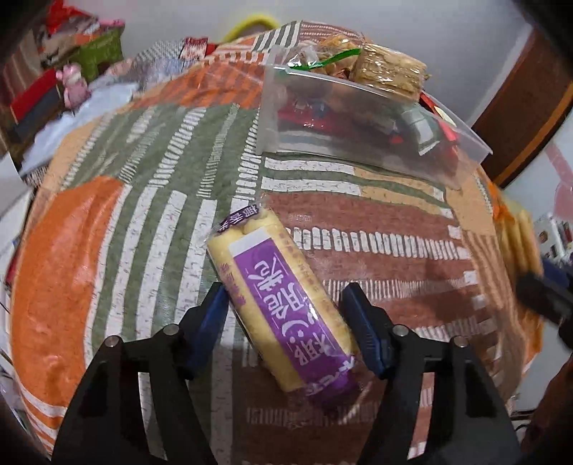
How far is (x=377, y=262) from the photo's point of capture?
0.447 ft

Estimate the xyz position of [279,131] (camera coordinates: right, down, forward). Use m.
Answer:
(-0.006, -0.078, 0.161)

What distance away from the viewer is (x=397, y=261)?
13.9cm

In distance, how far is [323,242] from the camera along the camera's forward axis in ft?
0.46

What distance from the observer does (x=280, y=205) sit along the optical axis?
0.497 feet

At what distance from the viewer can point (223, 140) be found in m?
0.18

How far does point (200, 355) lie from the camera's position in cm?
7.0

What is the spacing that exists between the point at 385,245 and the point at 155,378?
15.1 cm

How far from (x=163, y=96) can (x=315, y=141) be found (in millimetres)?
196

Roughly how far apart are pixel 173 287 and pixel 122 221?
6.2 centimetres

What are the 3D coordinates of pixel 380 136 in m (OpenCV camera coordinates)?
(0.079, -0.080, 0.162)

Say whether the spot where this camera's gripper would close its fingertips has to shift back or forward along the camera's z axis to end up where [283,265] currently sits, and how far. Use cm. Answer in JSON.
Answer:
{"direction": "back", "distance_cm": 2.8}

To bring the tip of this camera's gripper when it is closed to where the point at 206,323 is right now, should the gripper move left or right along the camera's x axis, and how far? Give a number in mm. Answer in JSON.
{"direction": "left", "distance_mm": 33}

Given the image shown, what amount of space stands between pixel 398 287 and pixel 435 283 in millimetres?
38

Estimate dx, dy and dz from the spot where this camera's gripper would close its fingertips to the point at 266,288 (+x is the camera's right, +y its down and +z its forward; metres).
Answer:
(-0.009, -0.008, -0.032)

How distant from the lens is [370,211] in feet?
0.52

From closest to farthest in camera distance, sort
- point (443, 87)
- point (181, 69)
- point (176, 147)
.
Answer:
point (176, 147) < point (181, 69) < point (443, 87)

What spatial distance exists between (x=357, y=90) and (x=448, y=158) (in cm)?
13.0

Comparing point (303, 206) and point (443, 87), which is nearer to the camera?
point (303, 206)

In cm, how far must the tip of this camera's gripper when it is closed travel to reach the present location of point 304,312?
3.8

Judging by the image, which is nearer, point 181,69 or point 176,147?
point 176,147

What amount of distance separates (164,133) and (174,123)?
0.73 inches

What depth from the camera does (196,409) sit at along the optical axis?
8.0cm

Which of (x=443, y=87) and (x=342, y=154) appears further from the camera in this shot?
(x=443, y=87)

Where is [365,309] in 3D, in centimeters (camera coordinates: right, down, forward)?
(3.5, 3.5, 9.0)

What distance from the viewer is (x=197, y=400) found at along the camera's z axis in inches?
3.25

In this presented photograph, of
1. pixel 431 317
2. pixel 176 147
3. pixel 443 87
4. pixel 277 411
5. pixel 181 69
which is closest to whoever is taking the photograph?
pixel 277 411
